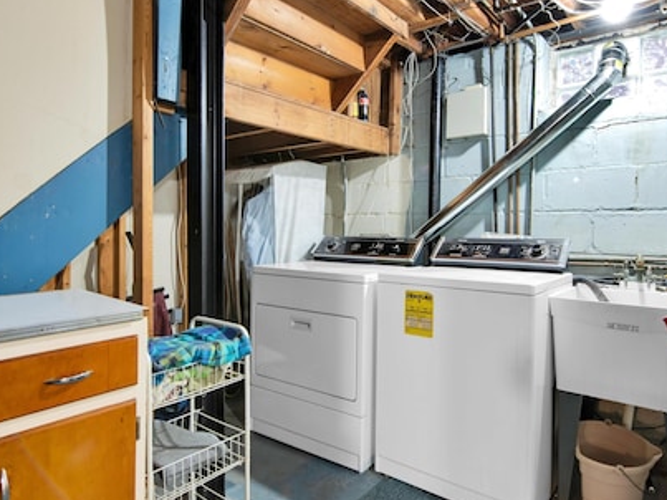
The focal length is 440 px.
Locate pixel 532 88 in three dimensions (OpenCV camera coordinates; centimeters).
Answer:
(119, -97, 256)

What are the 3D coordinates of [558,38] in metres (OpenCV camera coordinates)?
(1.33, -1.25, 2.50)

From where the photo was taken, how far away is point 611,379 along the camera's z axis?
5.45 ft

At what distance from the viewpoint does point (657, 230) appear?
7.16 feet

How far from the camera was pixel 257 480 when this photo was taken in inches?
82.6

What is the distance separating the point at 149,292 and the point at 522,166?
6.86 feet

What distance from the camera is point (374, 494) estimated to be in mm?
1993

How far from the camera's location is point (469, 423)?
72.0 inches

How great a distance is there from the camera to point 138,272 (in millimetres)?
1806

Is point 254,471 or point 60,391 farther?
point 254,471

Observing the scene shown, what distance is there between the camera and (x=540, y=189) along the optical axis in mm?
2542

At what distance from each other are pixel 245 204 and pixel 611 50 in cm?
236

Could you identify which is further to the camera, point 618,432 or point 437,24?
point 437,24

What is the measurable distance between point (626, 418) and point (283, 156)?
9.00ft

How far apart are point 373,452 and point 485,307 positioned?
96 cm

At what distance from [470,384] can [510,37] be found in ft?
6.70

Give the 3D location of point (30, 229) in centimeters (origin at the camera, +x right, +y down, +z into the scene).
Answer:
(-104, -8, 156)

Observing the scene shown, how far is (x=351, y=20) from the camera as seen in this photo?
2.51 meters

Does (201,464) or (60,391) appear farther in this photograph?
(201,464)

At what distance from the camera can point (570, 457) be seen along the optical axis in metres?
1.82

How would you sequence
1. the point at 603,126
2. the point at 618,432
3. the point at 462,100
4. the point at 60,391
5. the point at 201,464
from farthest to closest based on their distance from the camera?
1. the point at 462,100
2. the point at 603,126
3. the point at 618,432
4. the point at 201,464
5. the point at 60,391

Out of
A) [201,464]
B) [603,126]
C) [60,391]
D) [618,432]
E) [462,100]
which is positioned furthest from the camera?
[462,100]

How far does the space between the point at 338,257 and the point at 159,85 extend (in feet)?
4.66
